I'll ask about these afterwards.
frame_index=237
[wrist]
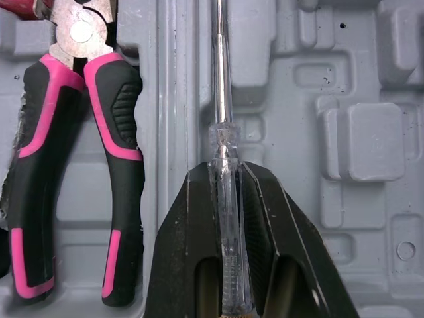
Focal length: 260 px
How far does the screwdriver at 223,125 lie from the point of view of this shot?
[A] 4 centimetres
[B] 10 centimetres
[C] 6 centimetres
B

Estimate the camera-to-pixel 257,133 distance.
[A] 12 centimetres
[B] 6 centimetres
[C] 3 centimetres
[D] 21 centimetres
A

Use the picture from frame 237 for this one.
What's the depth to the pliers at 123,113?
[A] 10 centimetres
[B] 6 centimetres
A

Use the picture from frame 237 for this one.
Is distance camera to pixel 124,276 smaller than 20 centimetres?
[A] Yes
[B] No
A

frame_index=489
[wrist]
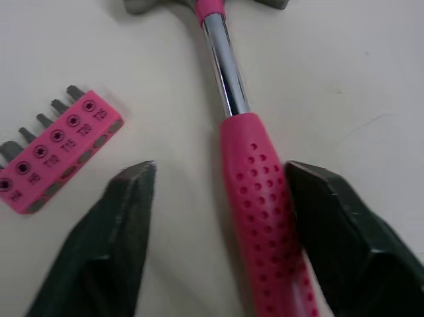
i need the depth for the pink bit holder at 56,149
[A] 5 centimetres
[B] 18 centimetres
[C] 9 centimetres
C

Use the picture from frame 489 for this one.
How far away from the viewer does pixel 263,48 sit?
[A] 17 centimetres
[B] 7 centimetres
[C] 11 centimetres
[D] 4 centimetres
C

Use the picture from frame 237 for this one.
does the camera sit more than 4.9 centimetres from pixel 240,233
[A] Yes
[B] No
A

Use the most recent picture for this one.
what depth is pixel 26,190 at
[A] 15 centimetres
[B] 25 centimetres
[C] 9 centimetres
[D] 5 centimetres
C

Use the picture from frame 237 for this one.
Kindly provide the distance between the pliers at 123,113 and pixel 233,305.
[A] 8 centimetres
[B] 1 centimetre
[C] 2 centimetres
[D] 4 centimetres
A

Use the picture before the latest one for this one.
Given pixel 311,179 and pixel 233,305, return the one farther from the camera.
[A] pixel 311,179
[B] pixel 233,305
A

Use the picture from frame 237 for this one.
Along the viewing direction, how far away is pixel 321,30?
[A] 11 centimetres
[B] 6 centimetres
A

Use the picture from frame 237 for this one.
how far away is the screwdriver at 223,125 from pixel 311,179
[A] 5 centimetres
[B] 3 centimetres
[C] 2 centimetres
A

